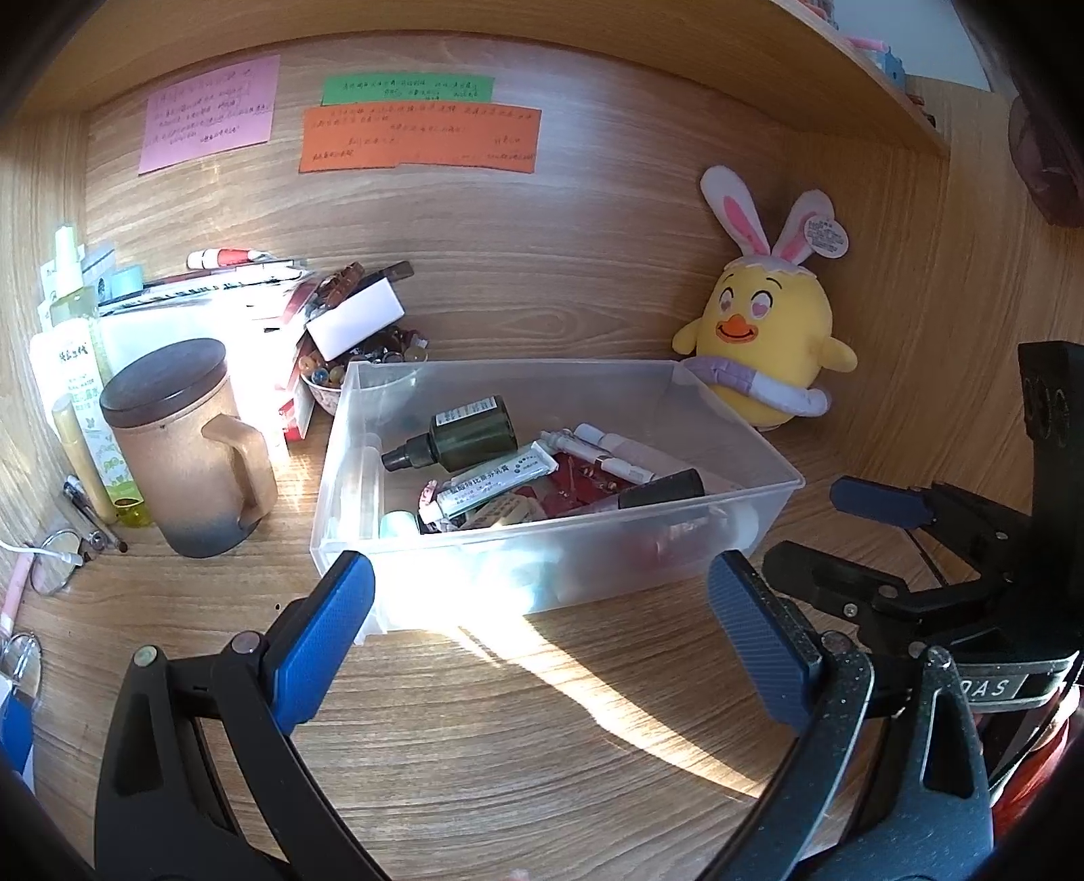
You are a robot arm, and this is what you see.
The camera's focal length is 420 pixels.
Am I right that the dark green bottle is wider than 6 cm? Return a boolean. false
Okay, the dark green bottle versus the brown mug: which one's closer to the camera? the brown mug
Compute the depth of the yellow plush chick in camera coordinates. 33.7 cm
